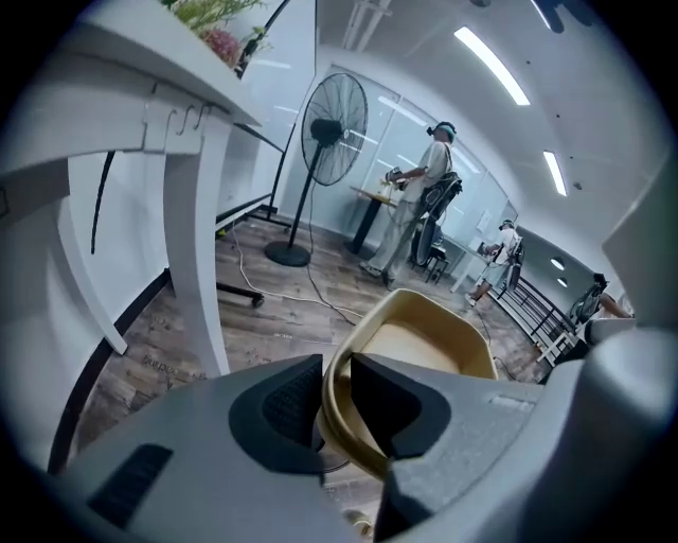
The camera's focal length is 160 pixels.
- Depth of the surface at 281,256 from the viewer?
- 4 feet.
- What distance is the surface at 271,282 from the camera at?
- 3 feet.
- Hey, which is nearer the camera, the surface at 228,240 or the surface at 460,167?
- The surface at 228,240.
- i need the depth for the surface at 356,186
- 7 feet.
- Taking depth into account, what's the distance between the surface at 460,167 and the surface at 349,211?
- 7 feet.
